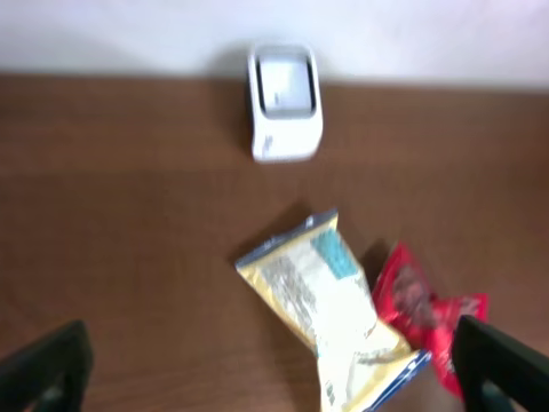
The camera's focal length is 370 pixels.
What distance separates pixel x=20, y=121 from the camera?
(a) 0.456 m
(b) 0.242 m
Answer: (a) 0.456 m
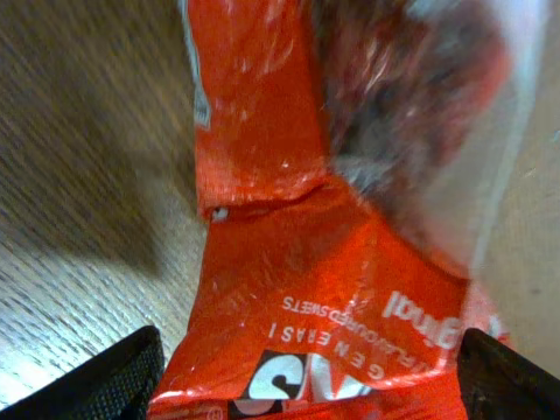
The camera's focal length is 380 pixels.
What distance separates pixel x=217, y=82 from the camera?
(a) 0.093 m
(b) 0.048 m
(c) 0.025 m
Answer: (a) 0.093 m
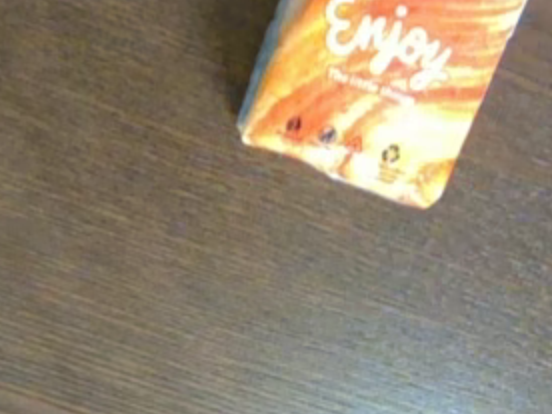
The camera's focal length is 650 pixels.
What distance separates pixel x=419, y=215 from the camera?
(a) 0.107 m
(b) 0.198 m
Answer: (b) 0.198 m
